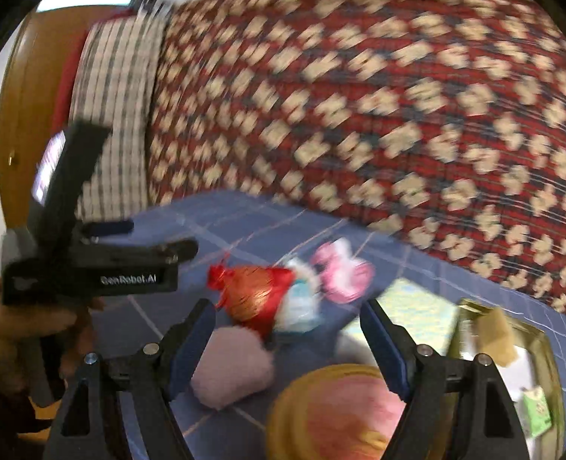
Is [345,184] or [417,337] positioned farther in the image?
[345,184]

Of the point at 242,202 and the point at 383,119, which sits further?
the point at 242,202

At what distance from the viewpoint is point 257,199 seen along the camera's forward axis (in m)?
0.623

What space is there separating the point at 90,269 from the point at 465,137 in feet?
1.803

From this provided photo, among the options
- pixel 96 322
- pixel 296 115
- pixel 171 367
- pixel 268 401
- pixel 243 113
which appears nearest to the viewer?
pixel 171 367

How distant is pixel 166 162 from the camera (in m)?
0.832

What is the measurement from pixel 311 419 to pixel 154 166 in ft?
3.313

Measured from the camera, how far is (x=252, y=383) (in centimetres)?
14.7

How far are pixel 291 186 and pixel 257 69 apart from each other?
0.339 meters

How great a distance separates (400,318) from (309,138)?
0.431 meters

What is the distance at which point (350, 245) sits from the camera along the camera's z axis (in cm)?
43.4

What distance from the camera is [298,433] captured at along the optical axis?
3.61 inches

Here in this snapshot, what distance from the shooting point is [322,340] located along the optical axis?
0.223 meters

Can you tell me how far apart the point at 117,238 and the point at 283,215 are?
36.4 centimetres

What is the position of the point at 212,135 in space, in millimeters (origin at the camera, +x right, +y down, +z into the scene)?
(-238, -318, 706)

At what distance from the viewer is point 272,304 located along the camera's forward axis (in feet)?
0.701

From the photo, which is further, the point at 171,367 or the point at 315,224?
the point at 315,224

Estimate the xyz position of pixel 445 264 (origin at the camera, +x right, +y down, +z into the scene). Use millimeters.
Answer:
(356, 71, 408)

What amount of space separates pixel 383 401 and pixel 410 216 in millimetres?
419

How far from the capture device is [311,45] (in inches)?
16.54

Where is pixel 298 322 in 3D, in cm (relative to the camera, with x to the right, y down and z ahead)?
(1.5, 8.7, 20.4)

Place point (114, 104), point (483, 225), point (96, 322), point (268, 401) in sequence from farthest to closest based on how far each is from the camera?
point (114, 104) → point (483, 225) → point (96, 322) → point (268, 401)

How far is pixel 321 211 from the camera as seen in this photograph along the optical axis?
0.560 m
